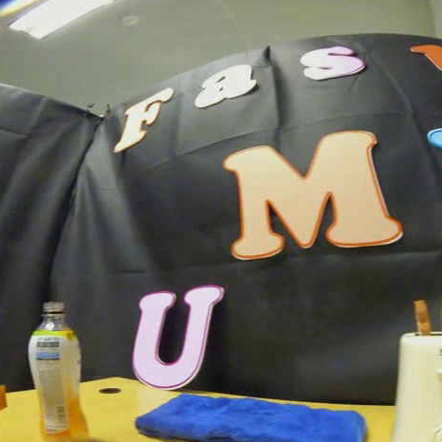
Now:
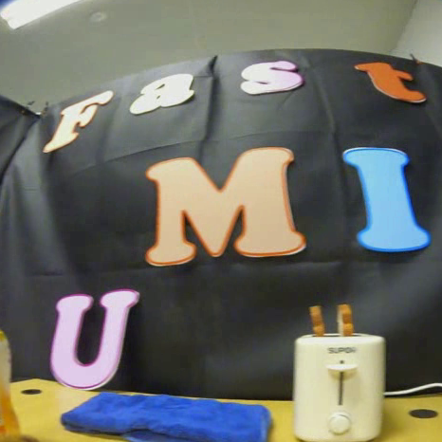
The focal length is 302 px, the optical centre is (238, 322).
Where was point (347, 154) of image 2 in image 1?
[431, 135]
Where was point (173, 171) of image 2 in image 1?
[251, 160]
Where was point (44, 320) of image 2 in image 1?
[126, 318]
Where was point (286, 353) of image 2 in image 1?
[385, 353]
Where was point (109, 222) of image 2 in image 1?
[190, 217]
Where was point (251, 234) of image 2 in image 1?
[343, 223]
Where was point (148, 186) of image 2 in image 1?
[227, 177]
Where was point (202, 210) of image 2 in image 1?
[287, 198]
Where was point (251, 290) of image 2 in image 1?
[347, 284]
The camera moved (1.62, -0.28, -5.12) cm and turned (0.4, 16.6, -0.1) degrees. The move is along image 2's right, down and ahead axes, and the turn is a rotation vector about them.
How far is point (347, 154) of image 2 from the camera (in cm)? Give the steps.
Same point in image 1: (431, 135)
Lens distortion: too large to triangulate
Depth ≈ 61.8 cm
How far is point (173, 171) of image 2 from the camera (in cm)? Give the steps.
Same point in image 1: (251, 160)
Lens distortion: too large to triangulate
Depth ≈ 71.9 cm
